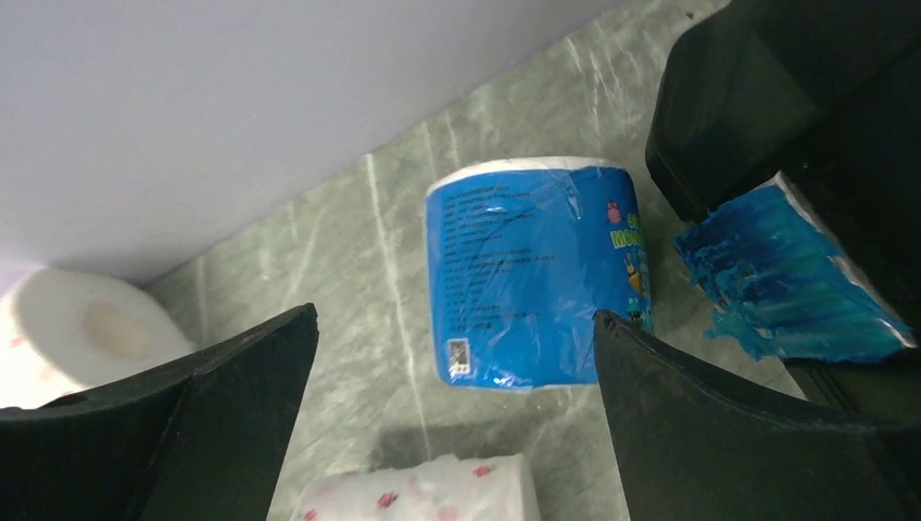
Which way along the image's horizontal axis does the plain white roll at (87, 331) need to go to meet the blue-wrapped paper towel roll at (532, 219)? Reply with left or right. right
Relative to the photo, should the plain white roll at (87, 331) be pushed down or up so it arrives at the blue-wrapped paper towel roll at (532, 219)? up
